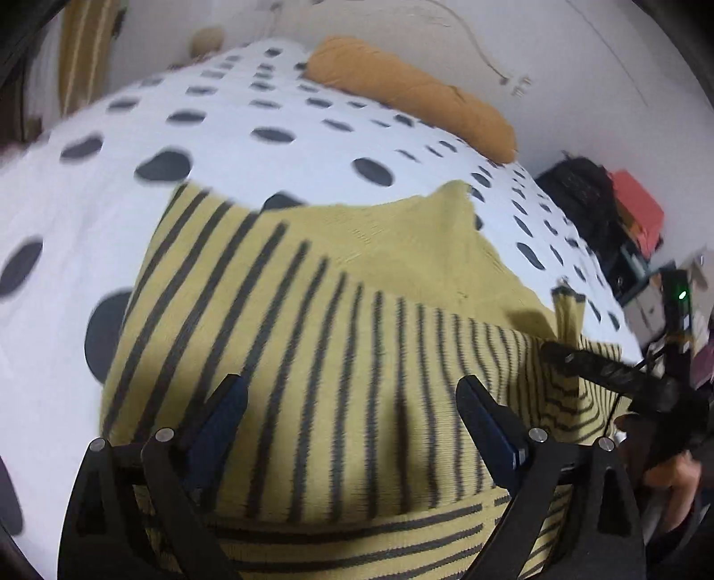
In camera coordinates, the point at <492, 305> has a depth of 25 centimeters.
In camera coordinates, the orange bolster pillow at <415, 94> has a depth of 70 centimeters.
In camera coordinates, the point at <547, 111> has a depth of 115 centimeters.
